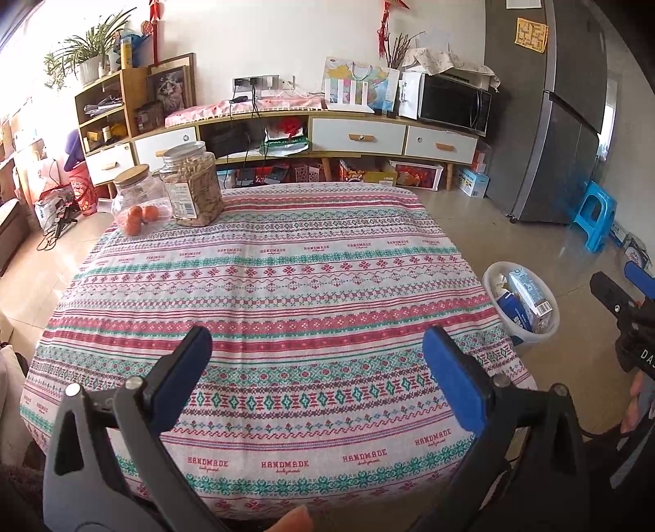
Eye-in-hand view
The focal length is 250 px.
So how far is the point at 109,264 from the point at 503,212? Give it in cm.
about 178.7 cm
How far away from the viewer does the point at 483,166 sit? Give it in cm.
about 128.0 cm
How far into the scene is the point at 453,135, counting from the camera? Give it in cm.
about 111.8 cm
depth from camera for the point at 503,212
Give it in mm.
about 1215 mm
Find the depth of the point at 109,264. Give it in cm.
about 36.1 cm
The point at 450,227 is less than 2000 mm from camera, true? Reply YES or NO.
YES
